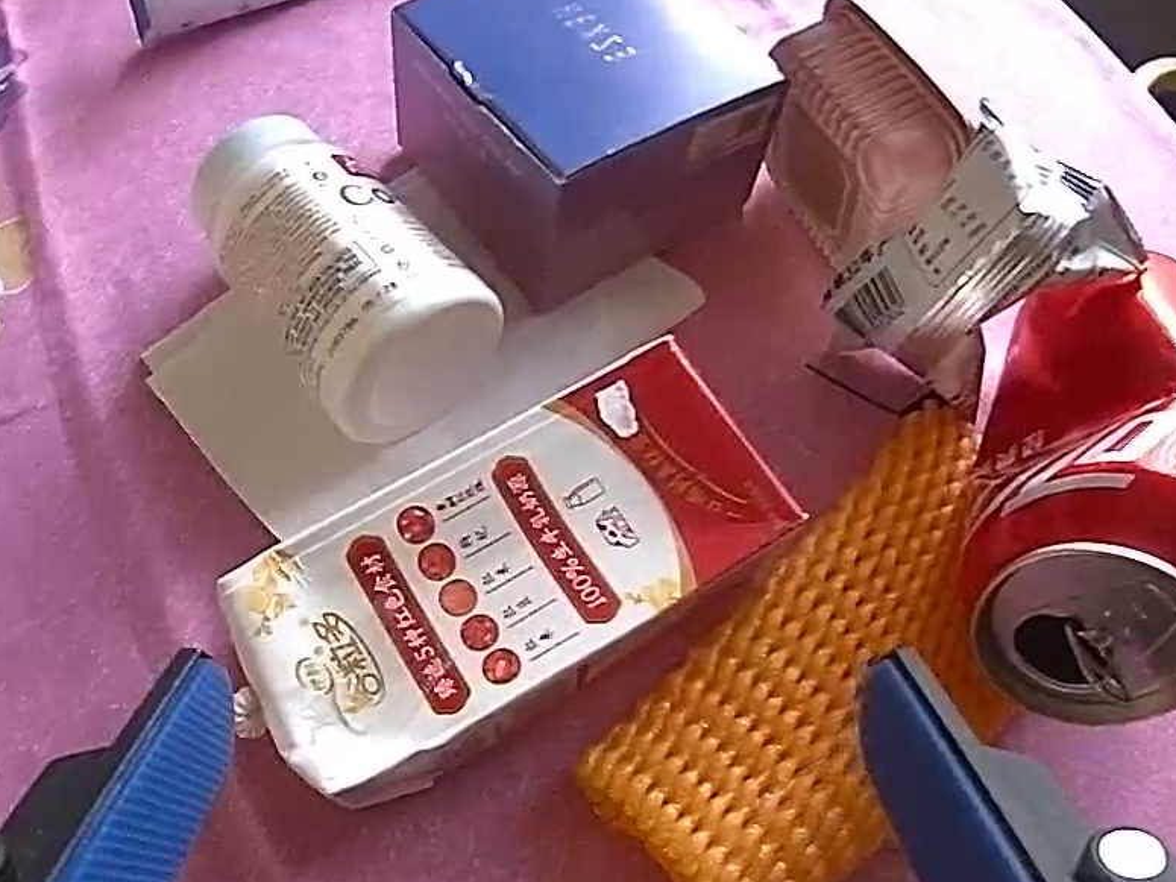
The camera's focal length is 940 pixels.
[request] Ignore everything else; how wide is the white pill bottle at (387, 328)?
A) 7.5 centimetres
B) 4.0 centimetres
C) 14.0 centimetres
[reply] B) 4.0 centimetres
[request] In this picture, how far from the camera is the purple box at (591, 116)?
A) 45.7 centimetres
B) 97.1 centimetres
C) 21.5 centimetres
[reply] C) 21.5 centimetres
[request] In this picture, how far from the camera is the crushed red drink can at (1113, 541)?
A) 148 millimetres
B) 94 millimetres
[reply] A) 148 millimetres
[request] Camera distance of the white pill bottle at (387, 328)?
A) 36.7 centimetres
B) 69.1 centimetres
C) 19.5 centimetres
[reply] C) 19.5 centimetres
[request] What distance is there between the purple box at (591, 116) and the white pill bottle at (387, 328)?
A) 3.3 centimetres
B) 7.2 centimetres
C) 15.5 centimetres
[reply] B) 7.2 centimetres
